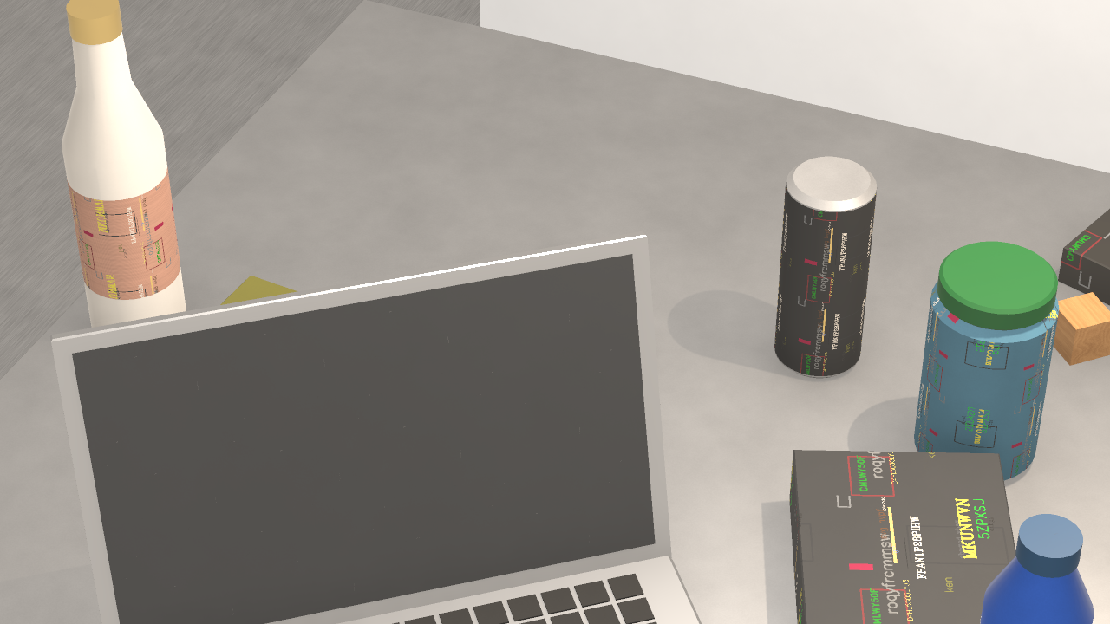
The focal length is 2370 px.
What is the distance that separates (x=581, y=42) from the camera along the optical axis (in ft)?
6.640

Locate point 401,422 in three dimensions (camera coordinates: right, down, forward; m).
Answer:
(-0.081, 0.058, 1.243)

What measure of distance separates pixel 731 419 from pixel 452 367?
244 millimetres

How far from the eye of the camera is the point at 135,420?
1204 millimetres

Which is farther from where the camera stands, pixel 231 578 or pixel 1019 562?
pixel 231 578

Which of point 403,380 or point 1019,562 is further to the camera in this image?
point 403,380

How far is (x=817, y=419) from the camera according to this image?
1420mm

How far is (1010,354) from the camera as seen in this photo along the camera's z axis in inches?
51.48

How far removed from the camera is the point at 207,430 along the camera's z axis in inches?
47.88

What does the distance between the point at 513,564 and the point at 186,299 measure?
1.120 ft

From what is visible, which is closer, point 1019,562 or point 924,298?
point 1019,562

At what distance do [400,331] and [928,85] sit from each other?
803 millimetres

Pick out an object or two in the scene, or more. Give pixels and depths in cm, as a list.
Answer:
- jar (988, 354): 130.8 cm
- bottle (118, 178): 139.4 cm

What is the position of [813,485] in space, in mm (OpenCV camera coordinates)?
(144, 97, 1317)

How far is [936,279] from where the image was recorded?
1526mm

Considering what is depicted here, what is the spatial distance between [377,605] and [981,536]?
329 millimetres

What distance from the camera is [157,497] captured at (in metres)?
1.222

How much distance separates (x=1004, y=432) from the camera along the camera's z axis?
1.344 metres
